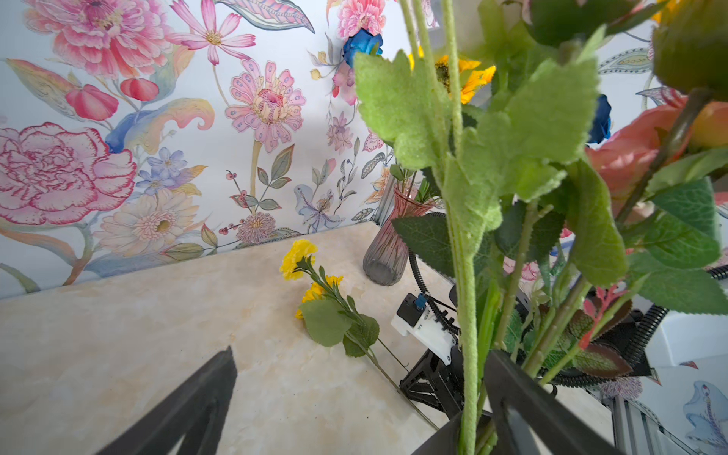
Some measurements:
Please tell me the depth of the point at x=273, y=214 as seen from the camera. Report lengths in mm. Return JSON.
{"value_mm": 601}

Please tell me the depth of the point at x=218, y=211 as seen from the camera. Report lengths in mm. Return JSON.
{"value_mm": 500}

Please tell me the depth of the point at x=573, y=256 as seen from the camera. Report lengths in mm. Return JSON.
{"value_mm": 139}

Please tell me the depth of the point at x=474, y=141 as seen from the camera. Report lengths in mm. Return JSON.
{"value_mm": 92}

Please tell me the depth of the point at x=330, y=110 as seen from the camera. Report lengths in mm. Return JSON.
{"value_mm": 571}

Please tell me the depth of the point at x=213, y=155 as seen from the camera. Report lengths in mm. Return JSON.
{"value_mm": 444}

